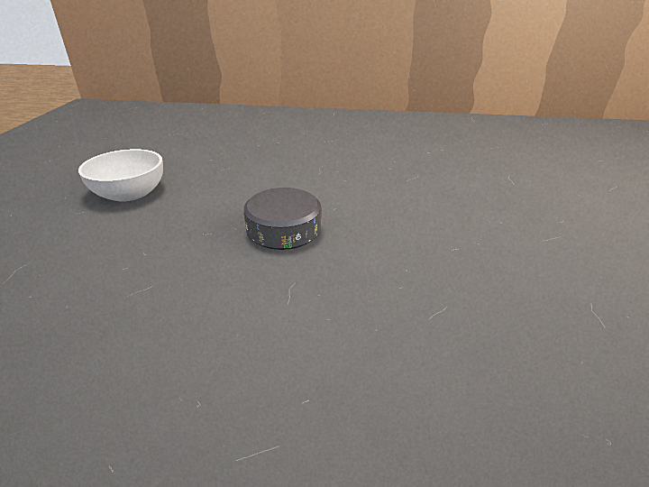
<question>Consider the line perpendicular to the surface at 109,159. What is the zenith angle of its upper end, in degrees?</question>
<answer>82</answer>
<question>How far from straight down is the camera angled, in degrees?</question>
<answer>56</answer>
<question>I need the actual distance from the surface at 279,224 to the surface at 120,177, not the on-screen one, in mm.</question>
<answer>281</answer>
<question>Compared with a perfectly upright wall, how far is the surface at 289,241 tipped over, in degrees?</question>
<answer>0</answer>
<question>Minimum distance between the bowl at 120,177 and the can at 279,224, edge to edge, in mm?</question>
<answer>138</answer>
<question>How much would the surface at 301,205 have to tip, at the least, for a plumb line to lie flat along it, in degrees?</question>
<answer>90</answer>
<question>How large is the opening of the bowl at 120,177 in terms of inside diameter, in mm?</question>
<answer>91</answer>
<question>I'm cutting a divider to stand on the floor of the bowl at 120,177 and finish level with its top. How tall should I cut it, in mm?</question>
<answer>36</answer>
